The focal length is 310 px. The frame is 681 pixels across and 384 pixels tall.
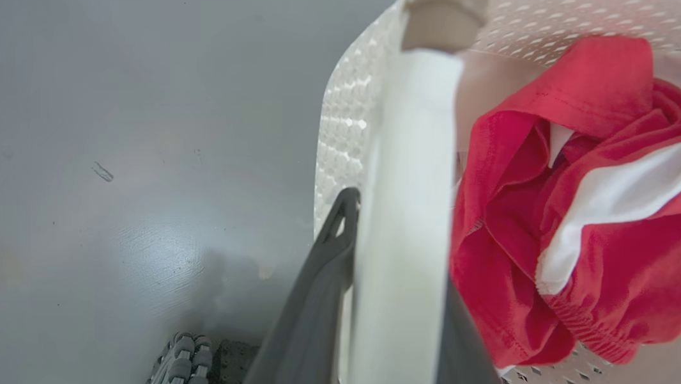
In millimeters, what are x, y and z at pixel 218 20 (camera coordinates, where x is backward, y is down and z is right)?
(-341, -187, -133)

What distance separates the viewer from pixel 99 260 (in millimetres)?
371

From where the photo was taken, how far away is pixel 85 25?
31.0 centimetres

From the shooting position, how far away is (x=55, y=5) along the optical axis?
0.299 meters

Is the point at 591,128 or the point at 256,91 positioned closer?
the point at 591,128

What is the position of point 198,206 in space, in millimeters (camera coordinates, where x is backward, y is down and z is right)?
(-392, 17, -171)

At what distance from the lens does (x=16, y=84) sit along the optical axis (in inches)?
12.04

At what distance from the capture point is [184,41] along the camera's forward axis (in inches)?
13.38

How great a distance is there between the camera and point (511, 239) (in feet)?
0.537

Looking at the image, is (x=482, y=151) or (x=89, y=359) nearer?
(x=482, y=151)

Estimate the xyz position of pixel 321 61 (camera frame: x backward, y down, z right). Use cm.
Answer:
(-38.0, -16.0, -2.3)

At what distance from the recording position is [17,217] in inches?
13.13

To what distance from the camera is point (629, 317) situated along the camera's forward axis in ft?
0.456

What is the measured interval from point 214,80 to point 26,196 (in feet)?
0.738

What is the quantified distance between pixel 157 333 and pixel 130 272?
0.093 meters

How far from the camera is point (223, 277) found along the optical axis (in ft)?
1.409

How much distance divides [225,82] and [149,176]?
0.134 meters

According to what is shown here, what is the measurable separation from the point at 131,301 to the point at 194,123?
23.2 cm

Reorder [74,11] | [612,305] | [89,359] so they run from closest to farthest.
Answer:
[612,305] → [74,11] → [89,359]

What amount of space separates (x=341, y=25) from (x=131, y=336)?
467 mm

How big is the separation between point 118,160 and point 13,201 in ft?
0.355

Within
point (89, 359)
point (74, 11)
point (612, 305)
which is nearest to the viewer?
point (612, 305)
